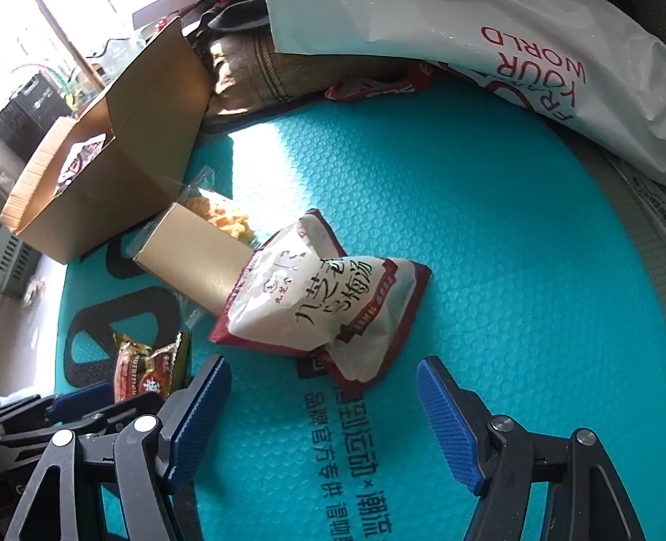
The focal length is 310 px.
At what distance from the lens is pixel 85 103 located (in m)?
1.65

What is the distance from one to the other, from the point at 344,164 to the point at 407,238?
0.288 ft

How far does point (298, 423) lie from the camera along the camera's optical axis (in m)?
0.17

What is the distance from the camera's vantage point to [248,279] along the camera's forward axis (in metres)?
0.15

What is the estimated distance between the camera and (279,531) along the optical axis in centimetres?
13.7

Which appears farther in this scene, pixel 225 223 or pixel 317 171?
pixel 317 171

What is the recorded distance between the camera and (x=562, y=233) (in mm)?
182

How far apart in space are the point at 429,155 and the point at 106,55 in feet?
9.32

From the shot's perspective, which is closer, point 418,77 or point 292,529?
point 292,529

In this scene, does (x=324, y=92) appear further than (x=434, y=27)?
Yes

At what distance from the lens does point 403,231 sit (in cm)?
21.4

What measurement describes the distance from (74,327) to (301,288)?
0.28 metres

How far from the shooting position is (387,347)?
0.16 m

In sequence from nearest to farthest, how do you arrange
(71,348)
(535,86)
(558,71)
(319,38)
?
(558,71) < (535,86) < (319,38) < (71,348)

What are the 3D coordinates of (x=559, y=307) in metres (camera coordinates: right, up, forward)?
(0.148, -0.023, 0.164)

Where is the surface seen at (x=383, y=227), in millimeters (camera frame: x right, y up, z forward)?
(36, 31, 219)

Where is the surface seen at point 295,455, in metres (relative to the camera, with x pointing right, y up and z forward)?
(-0.021, -0.109, 0.161)

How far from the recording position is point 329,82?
0.29 metres

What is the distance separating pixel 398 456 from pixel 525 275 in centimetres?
13.8

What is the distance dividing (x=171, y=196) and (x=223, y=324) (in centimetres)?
16.6

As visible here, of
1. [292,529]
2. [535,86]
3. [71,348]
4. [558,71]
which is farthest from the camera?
[71,348]

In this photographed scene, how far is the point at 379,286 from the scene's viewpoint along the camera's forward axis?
0.516 feet

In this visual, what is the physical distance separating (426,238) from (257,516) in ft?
0.70
